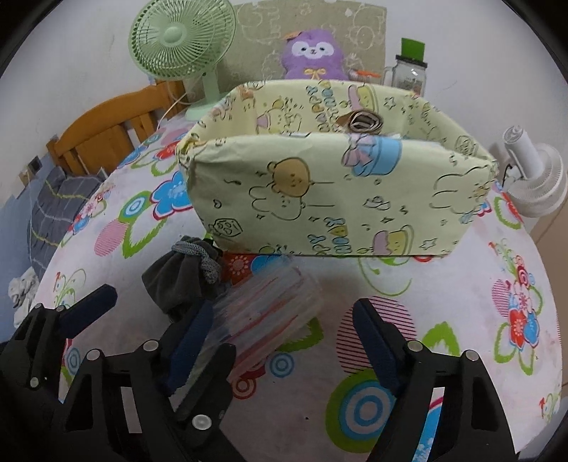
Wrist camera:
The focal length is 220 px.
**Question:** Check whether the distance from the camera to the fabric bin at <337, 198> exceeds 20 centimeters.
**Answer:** No.

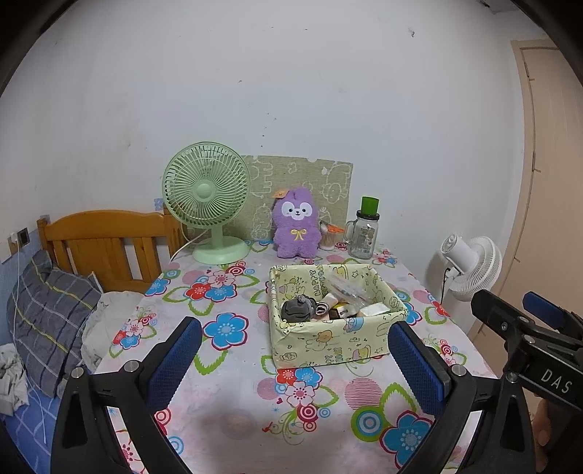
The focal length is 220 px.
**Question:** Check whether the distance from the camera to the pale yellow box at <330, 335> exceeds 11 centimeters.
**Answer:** Yes.

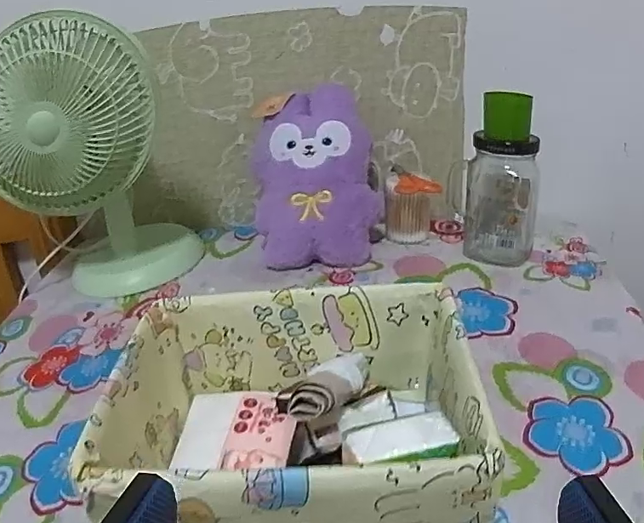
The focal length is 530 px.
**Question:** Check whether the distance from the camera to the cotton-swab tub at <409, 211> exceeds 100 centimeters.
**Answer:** No.

